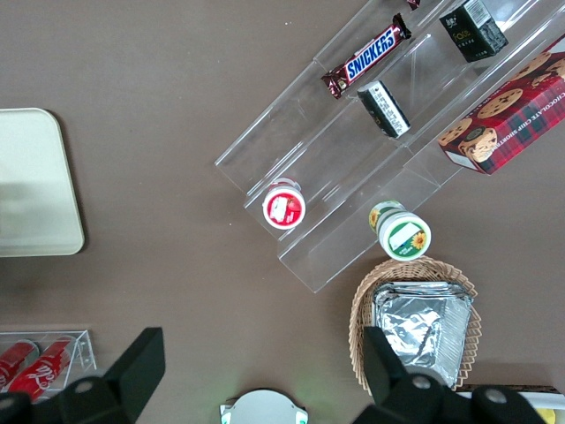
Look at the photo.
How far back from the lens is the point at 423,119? Approximately 0.547 m.
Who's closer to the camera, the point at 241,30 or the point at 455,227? The point at 241,30.
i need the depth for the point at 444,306 Approximately 0.589 m.
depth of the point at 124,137 Approximately 0.565 m.
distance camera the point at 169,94 Approximately 0.547 m.
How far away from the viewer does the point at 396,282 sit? Approximately 0.600 m.
